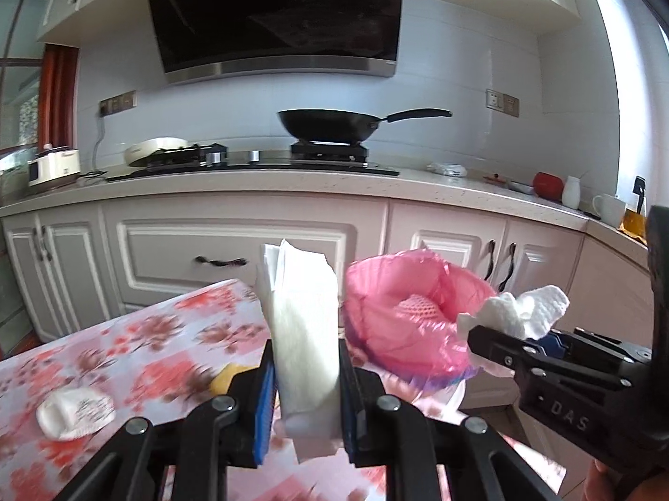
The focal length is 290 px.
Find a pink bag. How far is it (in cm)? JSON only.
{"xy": [400, 317], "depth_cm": 31.7}
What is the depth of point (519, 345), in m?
0.126
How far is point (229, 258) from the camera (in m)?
0.658
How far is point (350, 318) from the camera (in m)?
0.396
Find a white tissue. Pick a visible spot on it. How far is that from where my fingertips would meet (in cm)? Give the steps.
Where the fingertips would meet: pixel (305, 353), depth ≈ 13.1 cm
White tissue: pixel (296, 283), depth ≈ 11.1 cm
Forward = object depth - fingertip depth = 11.1 - 13.1 = -2.0 cm
Right of the fingertips ≈ -0.4 cm
Down from the fingertips ≈ -3.2 cm
Total distance = √(forward² + right² + down²) = √((-2.0)² + (-0.4)² + (-3.2)²) = 3.8 cm
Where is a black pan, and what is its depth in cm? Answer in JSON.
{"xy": [306, 124], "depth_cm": 68.9}
